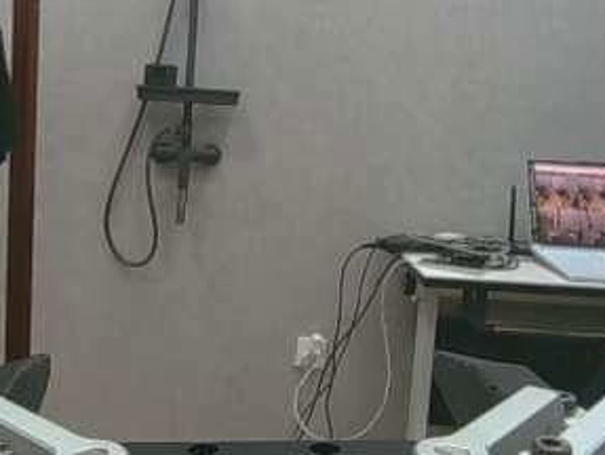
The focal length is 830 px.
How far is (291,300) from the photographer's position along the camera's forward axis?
2441 millimetres

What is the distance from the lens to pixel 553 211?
224.4 cm

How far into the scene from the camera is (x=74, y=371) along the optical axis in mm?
2415

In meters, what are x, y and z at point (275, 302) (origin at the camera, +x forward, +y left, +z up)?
(2.437, 0.084, -0.216)

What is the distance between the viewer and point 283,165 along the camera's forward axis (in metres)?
2.380

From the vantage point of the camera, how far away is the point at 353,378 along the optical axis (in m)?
2.478

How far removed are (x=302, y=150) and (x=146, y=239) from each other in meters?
0.515

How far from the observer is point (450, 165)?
2.422 meters

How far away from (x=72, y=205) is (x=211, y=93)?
20.76 inches

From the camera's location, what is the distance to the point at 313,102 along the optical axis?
2361 mm

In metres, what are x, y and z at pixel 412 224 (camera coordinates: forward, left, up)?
(2.439, -0.308, 0.011)

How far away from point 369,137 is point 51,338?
1.093m

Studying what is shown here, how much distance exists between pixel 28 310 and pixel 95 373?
0.896 metres

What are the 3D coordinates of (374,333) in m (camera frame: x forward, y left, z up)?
(2.464, -0.201, -0.306)

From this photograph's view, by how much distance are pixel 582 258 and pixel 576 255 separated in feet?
0.061

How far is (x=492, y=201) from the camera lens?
2.449 meters

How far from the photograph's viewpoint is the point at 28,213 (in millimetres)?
1526

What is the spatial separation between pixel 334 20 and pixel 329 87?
0.189m
